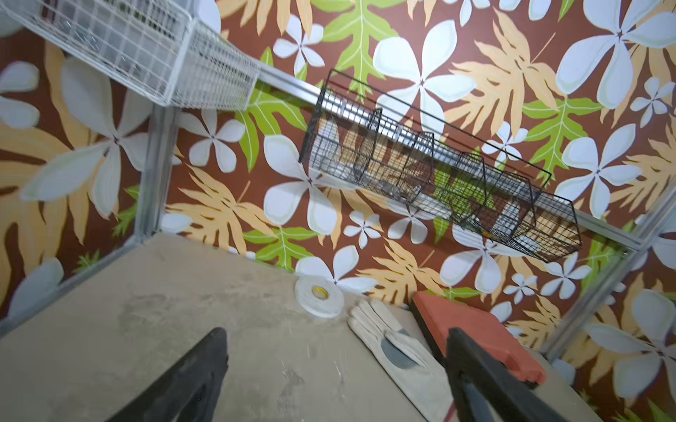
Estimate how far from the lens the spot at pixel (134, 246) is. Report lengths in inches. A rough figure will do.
18 in
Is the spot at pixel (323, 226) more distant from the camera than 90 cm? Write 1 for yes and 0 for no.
0
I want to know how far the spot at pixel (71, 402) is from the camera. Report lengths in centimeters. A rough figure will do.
25 cm
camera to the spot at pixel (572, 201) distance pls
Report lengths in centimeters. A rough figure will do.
61 cm
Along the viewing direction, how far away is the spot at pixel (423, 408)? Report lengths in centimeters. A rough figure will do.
39 cm
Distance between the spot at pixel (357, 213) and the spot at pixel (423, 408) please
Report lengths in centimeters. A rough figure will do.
37 cm
